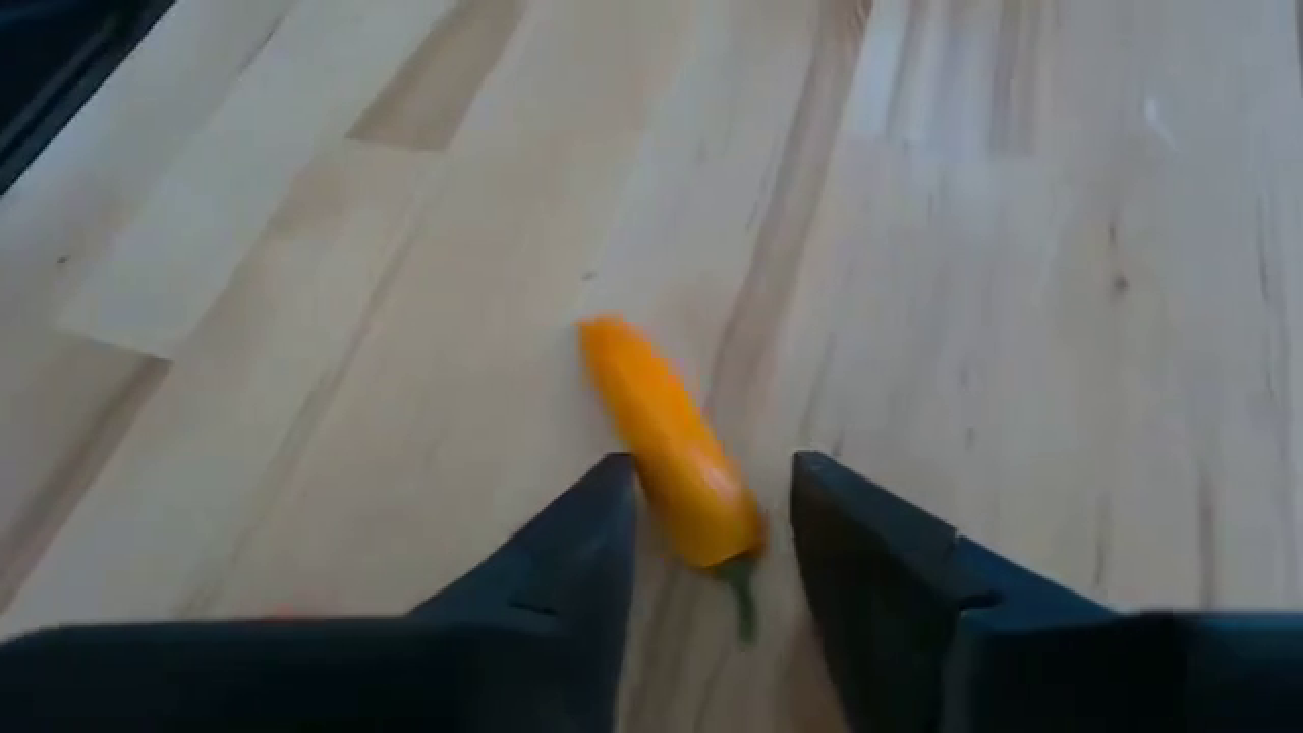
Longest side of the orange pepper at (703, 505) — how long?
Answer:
approx. 5.6 cm
